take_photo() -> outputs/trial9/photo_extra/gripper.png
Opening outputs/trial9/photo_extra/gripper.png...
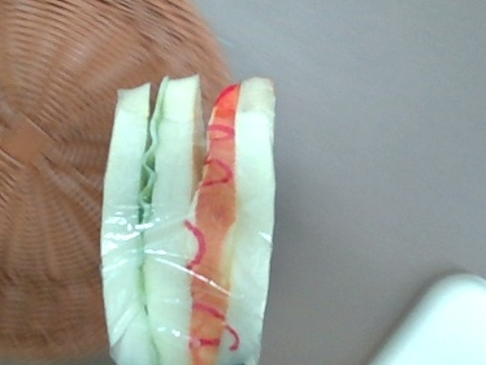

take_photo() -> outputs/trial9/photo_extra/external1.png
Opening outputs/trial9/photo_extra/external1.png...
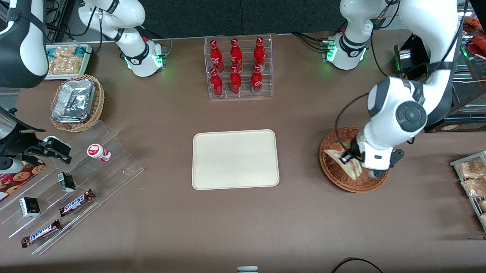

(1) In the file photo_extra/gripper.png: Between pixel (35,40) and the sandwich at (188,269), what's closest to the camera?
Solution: sandwich at (188,269)
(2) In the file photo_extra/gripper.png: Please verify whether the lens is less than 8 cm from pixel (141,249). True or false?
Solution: false
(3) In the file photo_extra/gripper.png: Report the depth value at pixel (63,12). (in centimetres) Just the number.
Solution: 33.0
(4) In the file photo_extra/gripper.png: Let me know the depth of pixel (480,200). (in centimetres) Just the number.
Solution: 39.2
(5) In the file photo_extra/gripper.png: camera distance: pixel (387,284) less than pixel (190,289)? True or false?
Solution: false
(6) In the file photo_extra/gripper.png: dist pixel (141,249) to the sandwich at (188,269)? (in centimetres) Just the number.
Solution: 1.2
